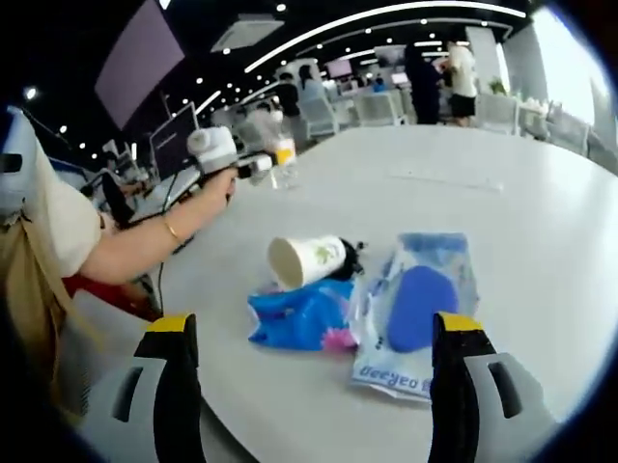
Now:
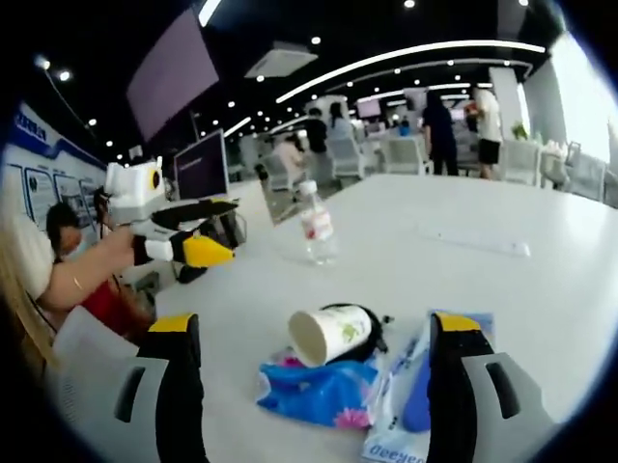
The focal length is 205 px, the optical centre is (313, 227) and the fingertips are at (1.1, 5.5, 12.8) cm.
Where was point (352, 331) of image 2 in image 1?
[326, 254]
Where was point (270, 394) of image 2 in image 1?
[260, 327]
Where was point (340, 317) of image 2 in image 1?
[314, 241]
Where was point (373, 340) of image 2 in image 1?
[349, 264]
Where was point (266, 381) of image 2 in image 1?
[254, 315]
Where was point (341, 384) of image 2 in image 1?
[321, 304]
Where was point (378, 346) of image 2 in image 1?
[354, 270]
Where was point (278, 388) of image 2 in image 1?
[266, 319]
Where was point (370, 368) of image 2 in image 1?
[346, 285]
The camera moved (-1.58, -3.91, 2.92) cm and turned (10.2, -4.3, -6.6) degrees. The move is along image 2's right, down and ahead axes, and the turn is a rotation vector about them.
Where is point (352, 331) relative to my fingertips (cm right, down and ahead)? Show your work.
In image 1: (326, 254)
Lens distortion: too large to triangulate
Estimated depth ≈ 20.4 cm
Right of the camera ≈ 4.4 cm
Down from the camera ≈ 11.6 cm
From the fingertips = (right, down, depth) - fingertips = (4.4, 11.6, 20.4) - (1.1, 5.5, 12.8) = (3.3, 6.1, 7.6) cm
If I closed now, would that point be between the fingertips? no
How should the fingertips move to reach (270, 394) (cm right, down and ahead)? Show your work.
In image 1: (260, 327)
Lens distortion: too large to triangulate
Estimated depth ≈ 17.2 cm
Right of the camera ≈ -4.8 cm
Down from the camera ≈ 18.9 cm
From the fingertips = (right, down, depth) - fingertips = (-4.8, 18.9, 17.2) - (1.1, 5.5, 12.8) = (-5.9, 13.4, 4.4) cm
If I closed now, would that point be between the fingertips? no
